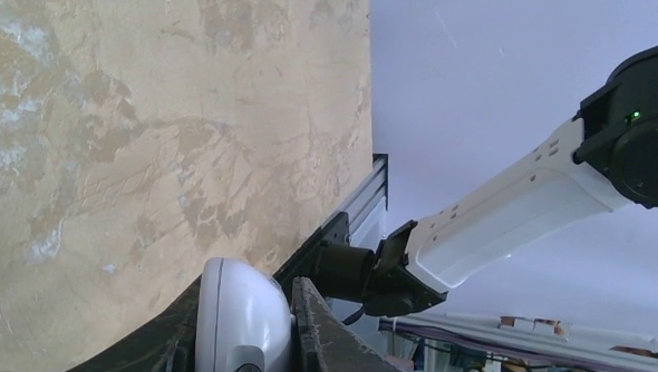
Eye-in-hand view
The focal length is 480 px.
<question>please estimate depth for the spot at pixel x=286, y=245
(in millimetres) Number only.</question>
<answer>493</answer>
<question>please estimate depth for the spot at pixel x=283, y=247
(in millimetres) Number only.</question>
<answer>490</answer>
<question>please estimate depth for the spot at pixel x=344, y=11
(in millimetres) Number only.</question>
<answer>590</answer>
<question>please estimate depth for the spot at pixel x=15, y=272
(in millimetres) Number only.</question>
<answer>215</answer>
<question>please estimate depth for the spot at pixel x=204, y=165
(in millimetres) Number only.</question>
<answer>351</answer>
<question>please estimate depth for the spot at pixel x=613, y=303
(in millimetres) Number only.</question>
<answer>795</answer>
